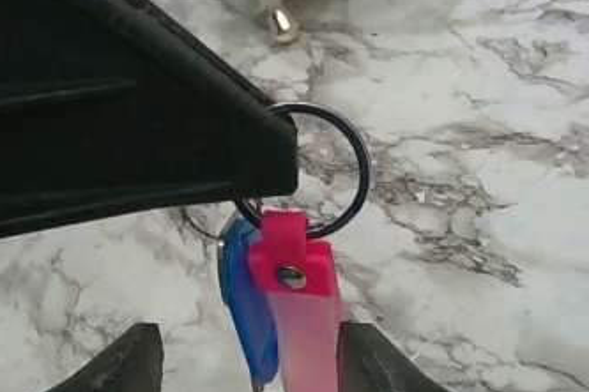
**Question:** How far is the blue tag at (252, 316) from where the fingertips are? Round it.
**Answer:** 1 centimeter

